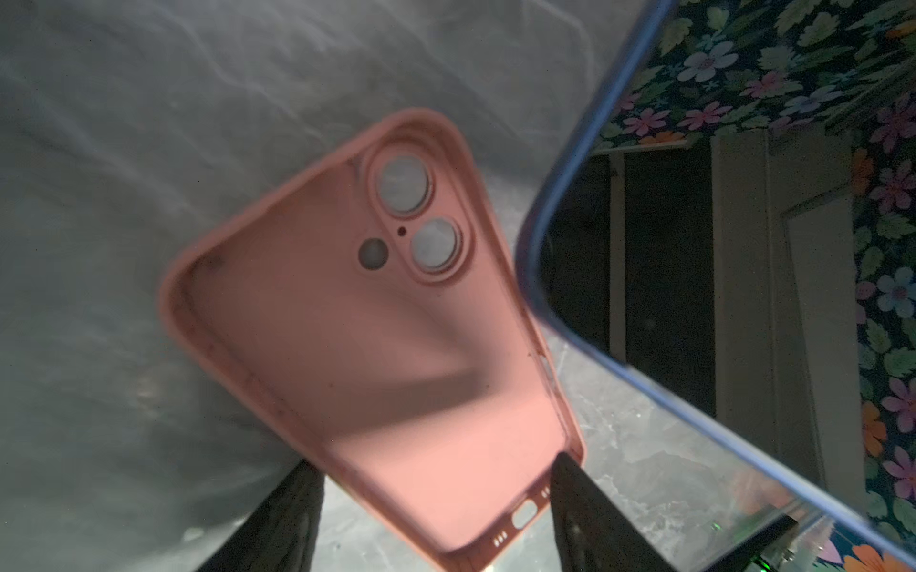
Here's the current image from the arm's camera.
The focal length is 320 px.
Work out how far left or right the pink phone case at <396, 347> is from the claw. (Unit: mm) The arm's lateral step to align the jaws with the pink phone case at <396, 347> is 12mm left.
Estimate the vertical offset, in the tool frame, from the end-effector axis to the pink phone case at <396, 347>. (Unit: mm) The gripper's vertical error to the pink phone case at <396, 347>, expressed in its own frame, is 31mm up.
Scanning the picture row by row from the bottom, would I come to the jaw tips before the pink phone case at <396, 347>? Yes.
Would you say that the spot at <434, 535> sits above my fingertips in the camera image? No.
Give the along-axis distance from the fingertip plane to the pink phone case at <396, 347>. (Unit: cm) Projected onto the approach axis, the distance from the fingertips to the pink phone case at <396, 347> comes to 1.6cm.
